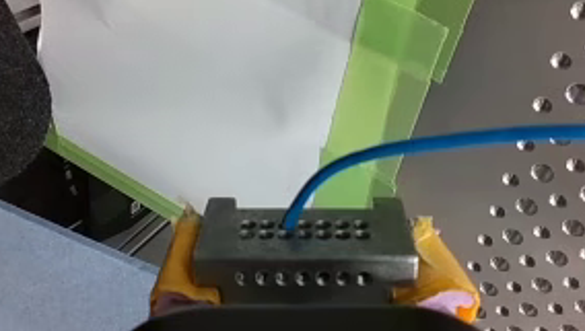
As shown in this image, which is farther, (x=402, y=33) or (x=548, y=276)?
(x=548, y=276)

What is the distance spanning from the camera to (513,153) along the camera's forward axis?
256mm

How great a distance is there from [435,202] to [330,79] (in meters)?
0.078

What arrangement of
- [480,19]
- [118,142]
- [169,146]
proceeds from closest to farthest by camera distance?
[480,19] < [169,146] < [118,142]

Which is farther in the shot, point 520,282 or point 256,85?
point 256,85

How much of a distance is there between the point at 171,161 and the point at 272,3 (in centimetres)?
16.8

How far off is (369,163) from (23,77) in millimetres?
295

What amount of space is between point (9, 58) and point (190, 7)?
0.647 feet

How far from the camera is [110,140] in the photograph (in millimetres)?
461

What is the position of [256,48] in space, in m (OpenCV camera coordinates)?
(-0.018, -0.059, 0.312)

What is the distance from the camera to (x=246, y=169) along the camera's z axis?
0.372 meters

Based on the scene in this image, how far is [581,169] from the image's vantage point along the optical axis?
24.5cm

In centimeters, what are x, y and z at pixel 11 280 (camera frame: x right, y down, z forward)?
(-23.0, 9.4, 51.3)

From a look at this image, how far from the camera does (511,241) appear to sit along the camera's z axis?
285 mm

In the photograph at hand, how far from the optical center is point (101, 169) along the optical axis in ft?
1.617

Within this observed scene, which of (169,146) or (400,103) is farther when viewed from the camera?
(169,146)

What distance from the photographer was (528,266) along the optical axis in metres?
0.287

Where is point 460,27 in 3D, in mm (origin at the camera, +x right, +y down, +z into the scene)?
(65, -53, 238)

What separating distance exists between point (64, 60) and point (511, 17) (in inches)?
13.16

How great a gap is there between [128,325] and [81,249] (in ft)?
0.241

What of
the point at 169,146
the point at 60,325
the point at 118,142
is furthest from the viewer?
the point at 60,325

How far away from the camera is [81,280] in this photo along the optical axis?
0.473 meters

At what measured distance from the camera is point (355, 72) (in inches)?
11.04
